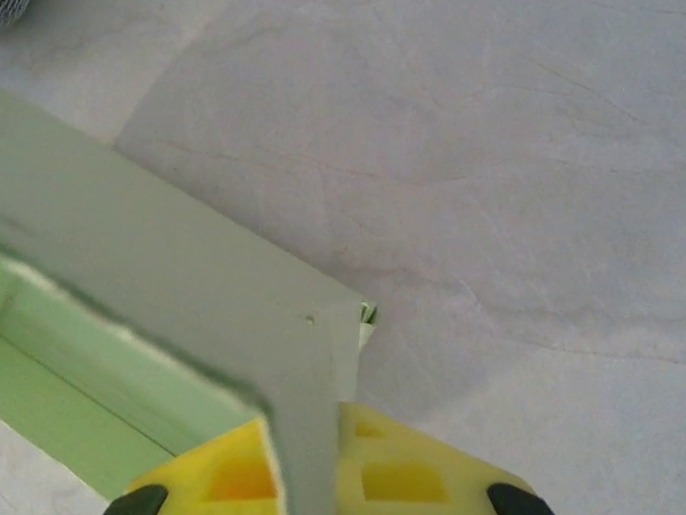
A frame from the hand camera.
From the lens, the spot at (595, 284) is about 8.4 inches away.
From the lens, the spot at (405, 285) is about 8.6 inches away.
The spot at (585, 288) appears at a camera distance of 8.4 inches.
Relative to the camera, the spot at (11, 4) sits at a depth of 8.4 inches.
